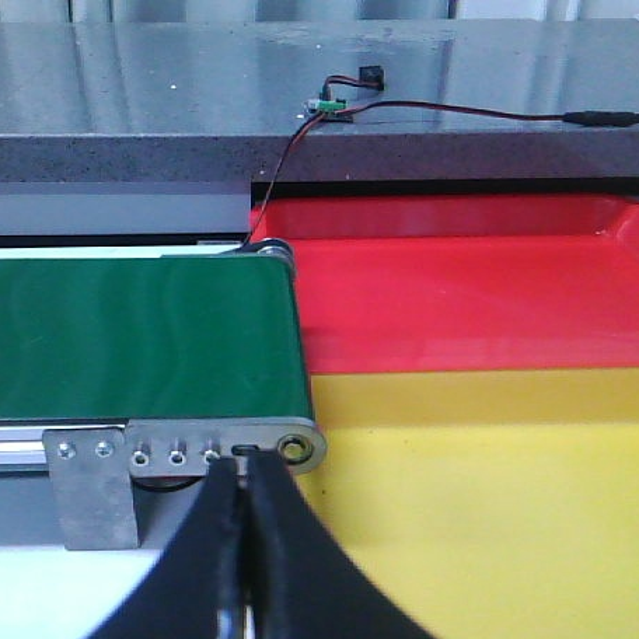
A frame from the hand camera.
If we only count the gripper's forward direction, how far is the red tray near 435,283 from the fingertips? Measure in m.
0.400 metres
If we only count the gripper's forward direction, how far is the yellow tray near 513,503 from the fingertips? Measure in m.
0.182 metres
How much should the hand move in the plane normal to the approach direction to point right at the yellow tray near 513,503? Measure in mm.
right 126 millimetres; down 127 millimetres
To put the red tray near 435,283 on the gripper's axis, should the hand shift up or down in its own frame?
down
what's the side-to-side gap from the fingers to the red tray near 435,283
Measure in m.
right 0.141 metres
